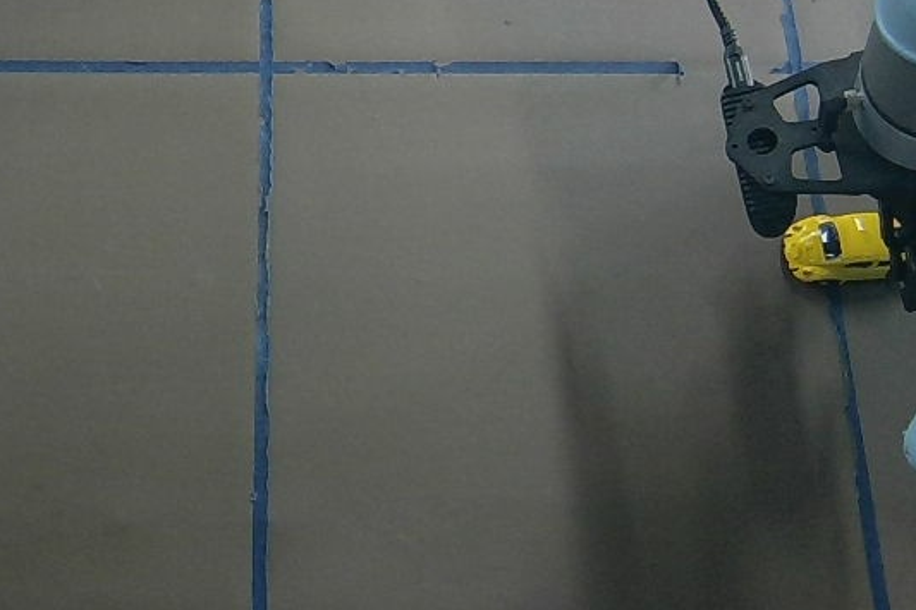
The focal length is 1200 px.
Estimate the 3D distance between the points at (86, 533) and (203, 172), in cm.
26.1
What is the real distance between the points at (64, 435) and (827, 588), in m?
0.502
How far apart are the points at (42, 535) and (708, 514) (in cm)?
43.5
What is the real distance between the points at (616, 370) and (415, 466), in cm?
15.4
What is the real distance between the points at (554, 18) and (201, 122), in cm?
28.0
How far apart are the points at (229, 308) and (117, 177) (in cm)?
12.8
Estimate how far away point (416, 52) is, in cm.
90.3
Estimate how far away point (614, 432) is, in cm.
80.2
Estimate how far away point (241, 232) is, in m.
0.850
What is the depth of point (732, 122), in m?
0.650
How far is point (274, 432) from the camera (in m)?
0.800
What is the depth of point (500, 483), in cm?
79.1
